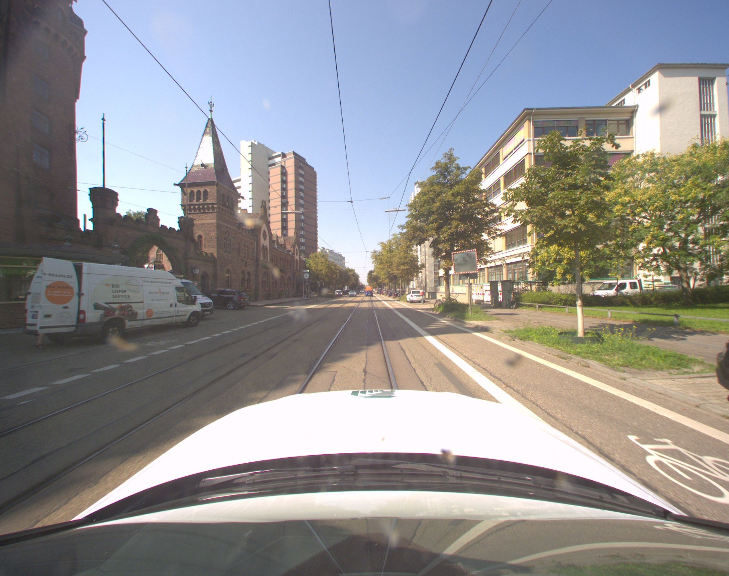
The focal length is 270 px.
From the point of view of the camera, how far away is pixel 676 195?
1269cm

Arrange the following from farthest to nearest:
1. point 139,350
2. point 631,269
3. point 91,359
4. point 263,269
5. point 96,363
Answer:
point 263,269, point 631,269, point 139,350, point 91,359, point 96,363

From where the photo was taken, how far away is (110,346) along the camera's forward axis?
27.8 feet

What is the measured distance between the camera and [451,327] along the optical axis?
1088 cm

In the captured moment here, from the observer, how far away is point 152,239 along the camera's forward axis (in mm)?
19957

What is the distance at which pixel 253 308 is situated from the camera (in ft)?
79.4

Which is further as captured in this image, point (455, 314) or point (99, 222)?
point (99, 222)

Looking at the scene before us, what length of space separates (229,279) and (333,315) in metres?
17.5

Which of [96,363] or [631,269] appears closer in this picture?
[96,363]

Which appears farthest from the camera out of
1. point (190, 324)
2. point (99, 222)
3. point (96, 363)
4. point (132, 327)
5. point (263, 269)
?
point (263, 269)

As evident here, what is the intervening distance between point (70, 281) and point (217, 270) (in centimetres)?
1968

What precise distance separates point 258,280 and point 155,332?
25.1 m

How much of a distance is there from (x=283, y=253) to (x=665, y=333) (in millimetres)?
46233

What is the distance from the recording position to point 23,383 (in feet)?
16.4

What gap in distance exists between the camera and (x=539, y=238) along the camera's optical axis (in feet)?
24.6

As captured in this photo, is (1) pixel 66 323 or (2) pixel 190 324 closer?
(1) pixel 66 323

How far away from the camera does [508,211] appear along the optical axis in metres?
7.56

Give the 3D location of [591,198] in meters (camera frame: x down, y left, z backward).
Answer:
(-1.89, -4.83, -5.94)

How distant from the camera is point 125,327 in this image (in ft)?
31.0

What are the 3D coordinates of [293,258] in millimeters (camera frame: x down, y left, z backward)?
(-5383, 14731, -52491)

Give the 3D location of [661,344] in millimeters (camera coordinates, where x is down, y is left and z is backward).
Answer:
(1396, -7141, -6661)

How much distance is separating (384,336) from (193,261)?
860 inches

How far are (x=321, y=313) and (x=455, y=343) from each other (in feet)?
39.4
